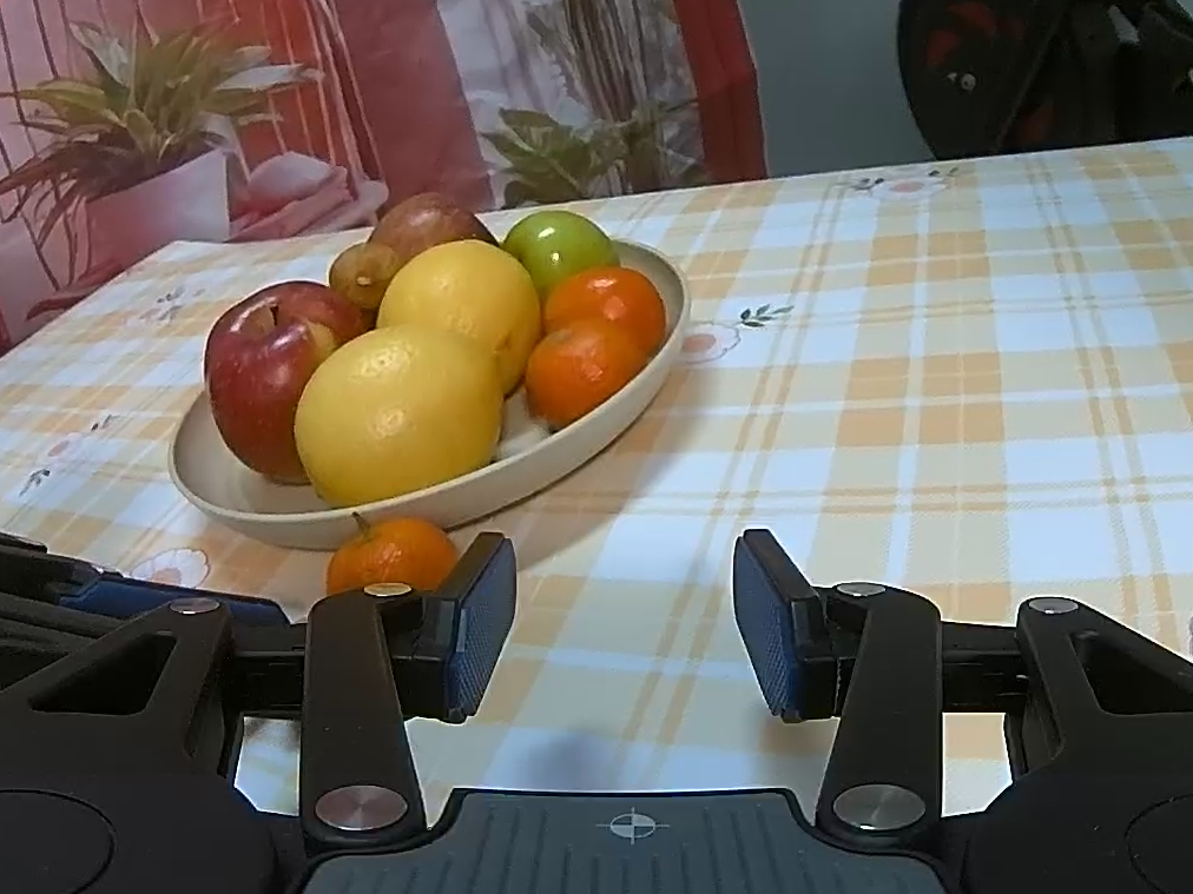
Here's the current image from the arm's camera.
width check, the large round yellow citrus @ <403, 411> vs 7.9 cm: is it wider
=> no
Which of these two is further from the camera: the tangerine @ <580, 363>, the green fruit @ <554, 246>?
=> I'd go with the green fruit.
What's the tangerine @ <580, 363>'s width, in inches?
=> Roughly 1.5 in.
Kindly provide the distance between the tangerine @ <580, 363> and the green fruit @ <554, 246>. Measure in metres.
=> It's about 0.075 m.
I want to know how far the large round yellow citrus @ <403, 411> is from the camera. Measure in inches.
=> Its depth is about 9.0 in.
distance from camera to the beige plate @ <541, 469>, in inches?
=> Roughly 9.3 in.
